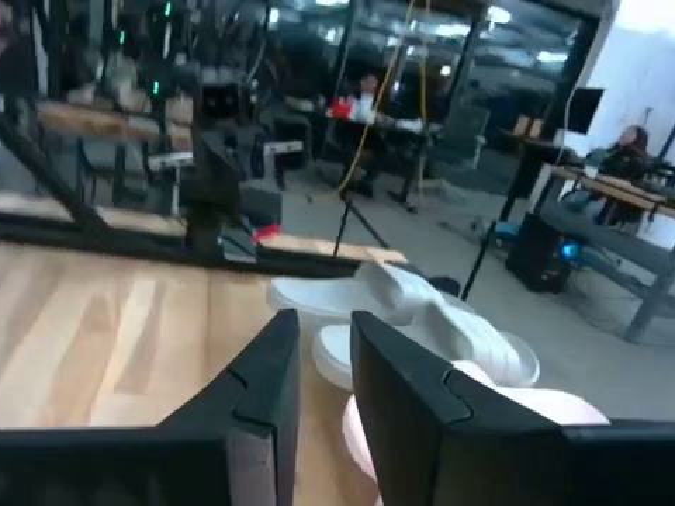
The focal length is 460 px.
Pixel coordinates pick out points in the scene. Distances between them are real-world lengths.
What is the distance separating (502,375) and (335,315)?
0.563 feet

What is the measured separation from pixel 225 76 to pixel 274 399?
1.541ft

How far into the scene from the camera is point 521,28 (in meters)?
4.487

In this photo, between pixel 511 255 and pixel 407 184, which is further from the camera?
pixel 407 184

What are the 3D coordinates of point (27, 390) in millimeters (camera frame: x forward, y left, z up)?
(375, 271, -120)

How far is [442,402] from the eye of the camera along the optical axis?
0.065 m

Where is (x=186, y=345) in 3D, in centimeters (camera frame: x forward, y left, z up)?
(49.4, 16.7, -10.2)

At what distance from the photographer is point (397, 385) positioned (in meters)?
0.073

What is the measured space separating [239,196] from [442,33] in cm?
436.2

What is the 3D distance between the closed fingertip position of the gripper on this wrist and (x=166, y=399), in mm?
361

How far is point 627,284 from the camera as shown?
127.13 inches

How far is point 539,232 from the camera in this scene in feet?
11.537

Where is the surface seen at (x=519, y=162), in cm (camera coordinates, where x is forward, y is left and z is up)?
(427.0, -161.6, 81.4)

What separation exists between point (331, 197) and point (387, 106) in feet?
3.399

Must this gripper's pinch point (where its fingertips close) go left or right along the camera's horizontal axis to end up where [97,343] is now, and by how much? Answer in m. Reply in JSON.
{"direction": "left", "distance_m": 0.248}

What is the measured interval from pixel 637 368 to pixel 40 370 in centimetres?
305.8

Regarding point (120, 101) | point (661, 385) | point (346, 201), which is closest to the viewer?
point (120, 101)

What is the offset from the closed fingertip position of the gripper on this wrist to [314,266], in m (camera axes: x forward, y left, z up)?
(0.632, 0.039, -0.004)

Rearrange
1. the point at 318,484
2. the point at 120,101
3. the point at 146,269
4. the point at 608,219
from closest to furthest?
the point at 318,484 → the point at 146,269 → the point at 120,101 → the point at 608,219

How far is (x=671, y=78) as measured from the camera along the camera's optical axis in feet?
14.013

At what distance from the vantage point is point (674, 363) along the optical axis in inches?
114.20

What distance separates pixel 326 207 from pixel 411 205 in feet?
3.491

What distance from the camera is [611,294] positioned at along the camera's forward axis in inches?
135.21

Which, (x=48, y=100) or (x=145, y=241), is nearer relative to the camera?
(x=145, y=241)

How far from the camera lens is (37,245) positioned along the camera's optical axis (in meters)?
0.600

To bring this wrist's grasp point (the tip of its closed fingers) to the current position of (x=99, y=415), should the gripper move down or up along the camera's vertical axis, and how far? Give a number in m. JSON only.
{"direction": "down", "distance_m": 0.121}

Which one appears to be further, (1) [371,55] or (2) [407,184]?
(2) [407,184]
